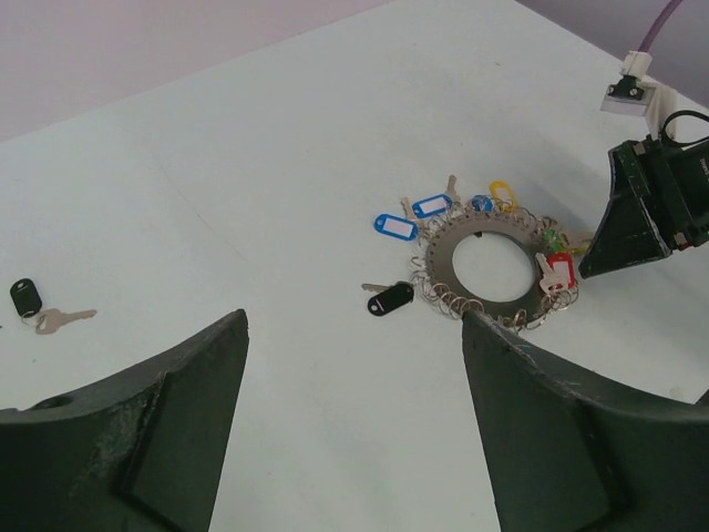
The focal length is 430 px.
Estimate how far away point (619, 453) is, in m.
0.061
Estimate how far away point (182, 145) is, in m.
0.541
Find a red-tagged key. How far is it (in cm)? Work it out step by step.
Position in the image: (559, 261)
Edge pixels: (554, 253), (575, 277)
Span in pixels = √((575 − 554)² + (277 − 253)²) = 32 px
Physical span ≈ 3.1 cm
Distance = focal length × physical span ÷ span in pixels = 430 × 3.1 ÷ 32 = 41.7 cm
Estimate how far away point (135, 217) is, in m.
0.477
